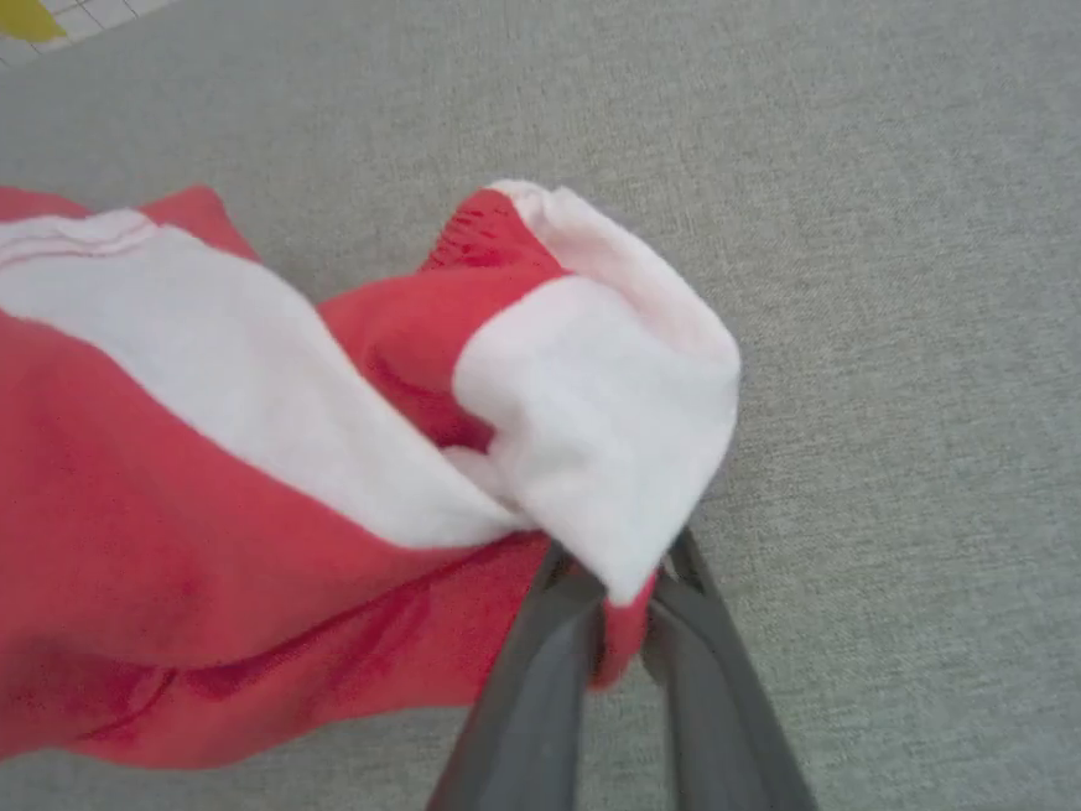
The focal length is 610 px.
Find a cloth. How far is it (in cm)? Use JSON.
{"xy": [180, 471], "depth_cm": 9.4}
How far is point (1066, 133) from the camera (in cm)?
15.5
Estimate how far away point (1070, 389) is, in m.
0.132
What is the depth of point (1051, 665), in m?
0.116
